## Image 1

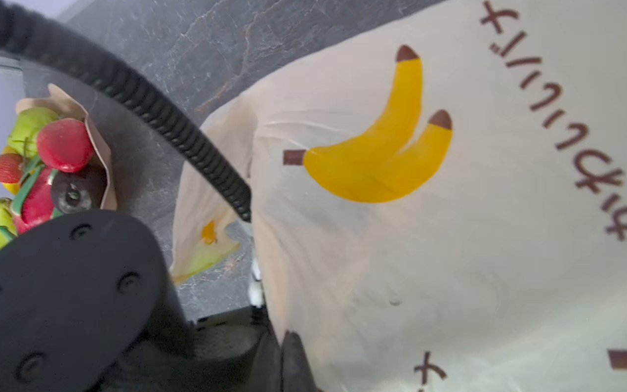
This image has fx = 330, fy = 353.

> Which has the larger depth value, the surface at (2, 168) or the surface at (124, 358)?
the surface at (2, 168)
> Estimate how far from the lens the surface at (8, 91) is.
Roughly 555 mm from the viewpoint.
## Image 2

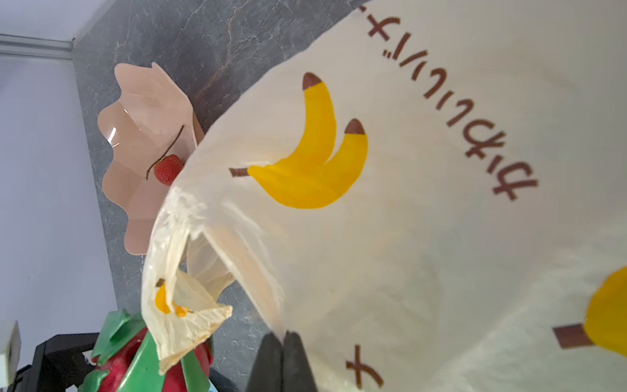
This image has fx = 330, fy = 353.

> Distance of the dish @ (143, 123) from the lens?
Looks like 456 mm.
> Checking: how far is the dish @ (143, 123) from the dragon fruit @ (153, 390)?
~351 mm
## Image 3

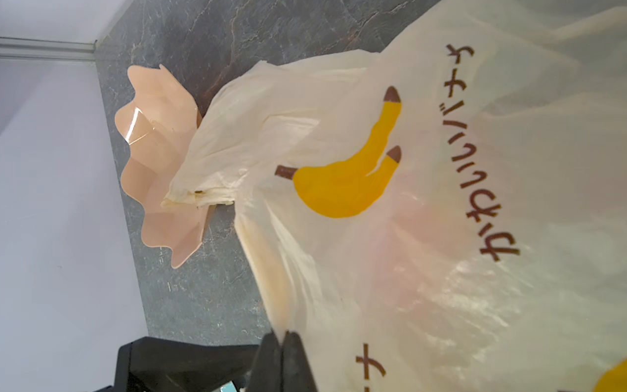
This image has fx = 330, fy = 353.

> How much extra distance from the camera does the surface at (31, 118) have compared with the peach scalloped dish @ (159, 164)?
Roughly 128 mm farther from the camera.
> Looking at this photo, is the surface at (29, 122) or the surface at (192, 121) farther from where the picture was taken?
The surface at (29, 122) is farther.
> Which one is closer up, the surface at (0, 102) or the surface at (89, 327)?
The surface at (0, 102).
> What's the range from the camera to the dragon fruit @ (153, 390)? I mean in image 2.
About 222 mm.
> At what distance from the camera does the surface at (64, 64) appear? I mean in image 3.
Approximately 664 mm.
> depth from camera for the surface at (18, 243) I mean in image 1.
Its depth is about 101 mm.
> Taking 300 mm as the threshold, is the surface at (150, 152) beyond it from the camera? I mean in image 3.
Yes
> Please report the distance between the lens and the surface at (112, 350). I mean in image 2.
Its depth is about 230 mm.
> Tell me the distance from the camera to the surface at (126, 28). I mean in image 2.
I'd say 480 mm.
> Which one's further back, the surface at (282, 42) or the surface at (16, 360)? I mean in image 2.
I think the surface at (282, 42).
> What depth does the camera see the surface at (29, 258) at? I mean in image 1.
Its depth is about 98 mm.
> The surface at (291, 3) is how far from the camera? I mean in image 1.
The surface at (291, 3) sits about 301 mm away.
